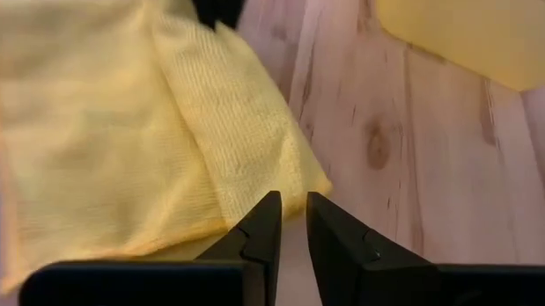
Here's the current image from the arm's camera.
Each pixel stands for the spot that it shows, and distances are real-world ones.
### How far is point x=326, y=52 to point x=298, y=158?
Looks like 3.9 inches.

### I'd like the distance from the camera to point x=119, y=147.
It's 5.3 inches away.

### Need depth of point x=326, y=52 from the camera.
7.9 inches, roughly.

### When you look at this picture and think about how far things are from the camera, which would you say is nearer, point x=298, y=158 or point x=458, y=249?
Point x=298, y=158, by the look of it.

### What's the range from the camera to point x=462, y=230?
Around 7.3 inches.

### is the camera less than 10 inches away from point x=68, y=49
Yes

